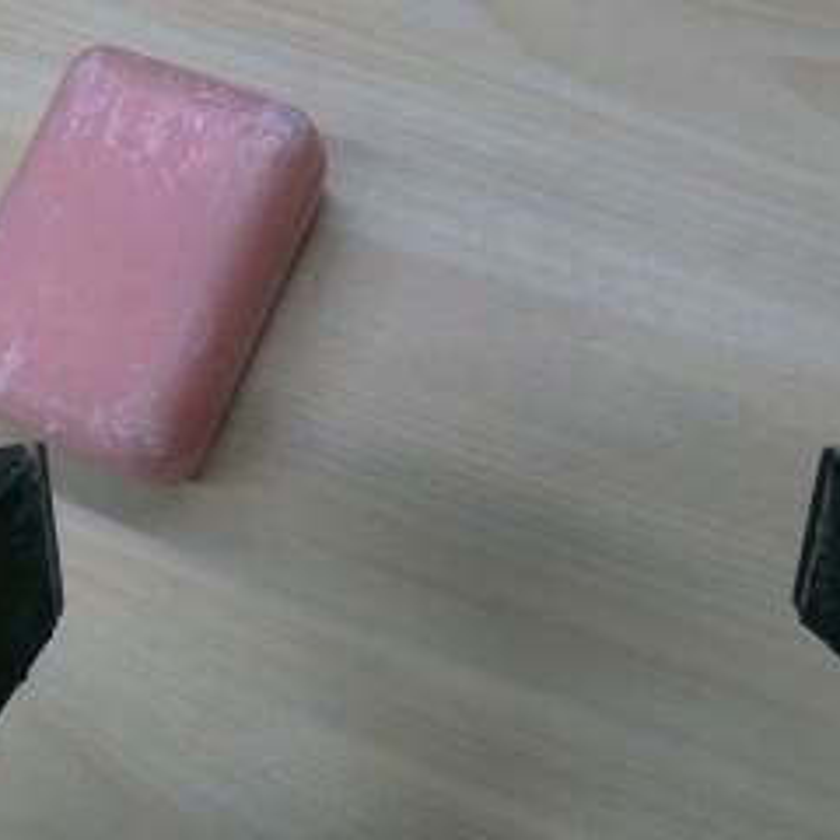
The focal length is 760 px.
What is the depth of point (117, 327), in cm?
13.6
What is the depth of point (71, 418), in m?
0.134
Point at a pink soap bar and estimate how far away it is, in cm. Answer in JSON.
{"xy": [99, 323], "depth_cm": 13.7}
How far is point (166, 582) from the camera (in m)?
0.156
